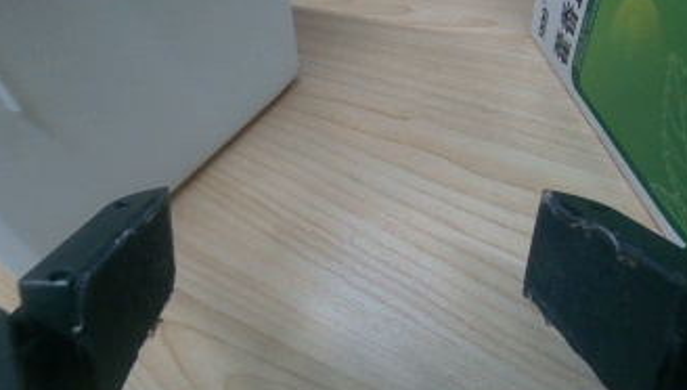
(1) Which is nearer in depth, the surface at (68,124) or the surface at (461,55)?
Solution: surface at (68,124)
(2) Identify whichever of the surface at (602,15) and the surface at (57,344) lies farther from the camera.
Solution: surface at (602,15)
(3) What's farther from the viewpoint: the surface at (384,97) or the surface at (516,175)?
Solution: surface at (384,97)
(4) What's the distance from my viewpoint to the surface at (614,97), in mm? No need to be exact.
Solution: 169
